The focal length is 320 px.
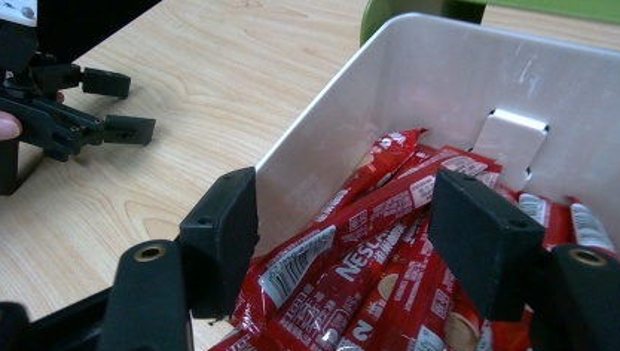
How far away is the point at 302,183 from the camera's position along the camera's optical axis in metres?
0.134

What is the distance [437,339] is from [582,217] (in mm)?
99

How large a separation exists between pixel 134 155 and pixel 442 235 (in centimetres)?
28.3

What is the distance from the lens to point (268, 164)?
0.112 meters

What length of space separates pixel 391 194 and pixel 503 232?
7.3 cm

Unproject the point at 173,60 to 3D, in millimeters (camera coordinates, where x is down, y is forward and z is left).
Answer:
(-134, 376, 159)

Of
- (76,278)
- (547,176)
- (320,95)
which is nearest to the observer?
(320,95)

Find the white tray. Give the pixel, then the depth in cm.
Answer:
[412,94], 17.1 cm

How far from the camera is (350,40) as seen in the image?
33.3 centimetres

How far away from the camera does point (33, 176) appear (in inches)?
11.75

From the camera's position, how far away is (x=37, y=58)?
260 millimetres

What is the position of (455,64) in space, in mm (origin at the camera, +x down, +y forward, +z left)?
(-50, 146, -66)

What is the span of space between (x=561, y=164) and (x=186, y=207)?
0.237m

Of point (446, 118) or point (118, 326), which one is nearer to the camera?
point (118, 326)

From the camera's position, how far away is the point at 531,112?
142 mm

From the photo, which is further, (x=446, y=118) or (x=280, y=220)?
(x=446, y=118)

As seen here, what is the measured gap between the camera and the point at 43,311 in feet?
0.711

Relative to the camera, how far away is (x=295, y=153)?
0.404 feet
